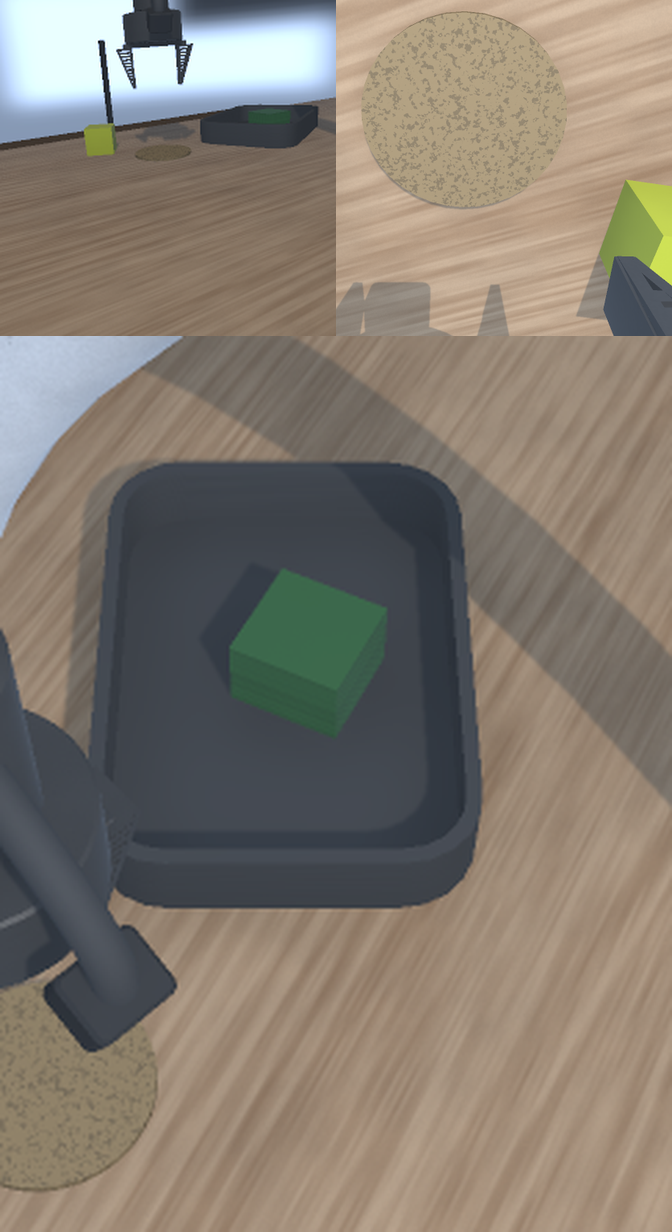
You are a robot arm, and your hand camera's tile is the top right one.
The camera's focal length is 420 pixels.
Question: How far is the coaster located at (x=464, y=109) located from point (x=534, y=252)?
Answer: About 3.4 inches.

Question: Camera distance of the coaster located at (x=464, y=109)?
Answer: About 6.9 inches.

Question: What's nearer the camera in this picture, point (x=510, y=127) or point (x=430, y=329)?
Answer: Point (x=510, y=127).

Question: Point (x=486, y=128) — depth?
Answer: About 7.0 inches.

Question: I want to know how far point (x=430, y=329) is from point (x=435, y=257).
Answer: About 2.0 inches.

